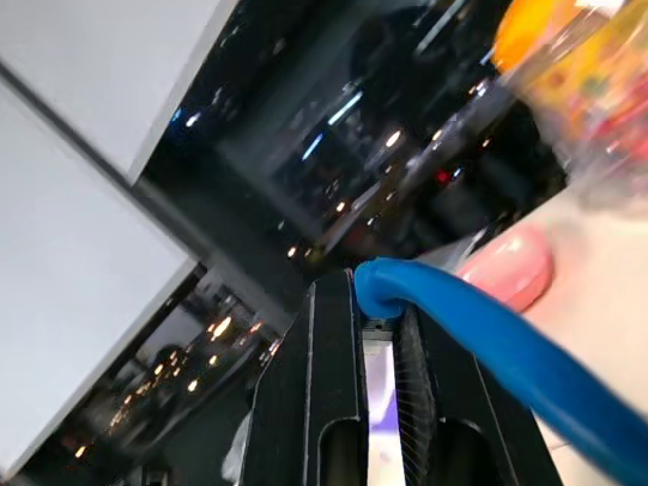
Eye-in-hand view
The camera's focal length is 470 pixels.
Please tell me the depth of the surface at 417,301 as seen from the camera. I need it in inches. Roughly 3 inches
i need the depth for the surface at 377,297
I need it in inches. Roughly 3 inches
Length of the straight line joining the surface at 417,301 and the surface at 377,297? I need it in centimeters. Roughly 1 centimeter
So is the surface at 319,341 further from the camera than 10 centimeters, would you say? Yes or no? No
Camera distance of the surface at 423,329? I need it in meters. Roughly 0.07 meters
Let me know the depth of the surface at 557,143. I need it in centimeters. Roughly 47 centimeters
